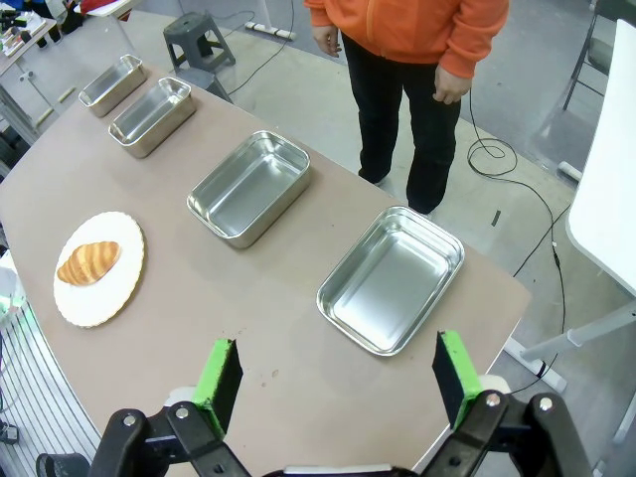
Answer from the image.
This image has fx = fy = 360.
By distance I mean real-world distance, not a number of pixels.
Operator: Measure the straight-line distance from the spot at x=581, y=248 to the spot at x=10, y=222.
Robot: The actual distance between the spot at x=581, y=248 and the spot at x=10, y=222 is close to 124.3 centimetres.
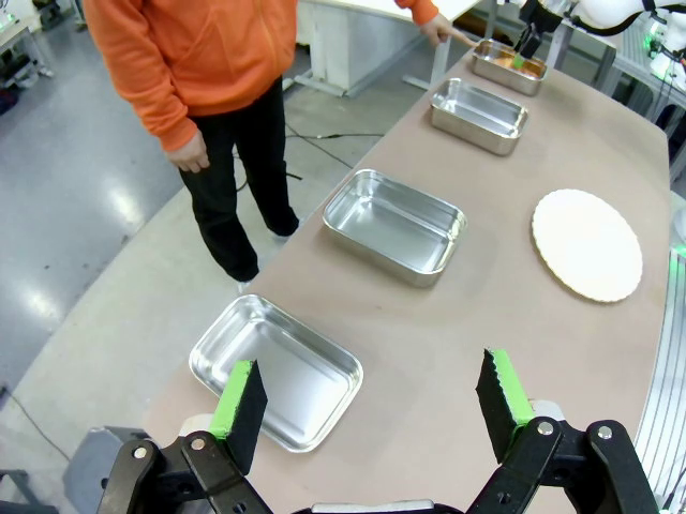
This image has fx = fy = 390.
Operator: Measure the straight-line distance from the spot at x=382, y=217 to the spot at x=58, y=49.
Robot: The actual distance between the spot at x=382, y=217 and the spot at x=58, y=49 is close to 488.5 centimetres.
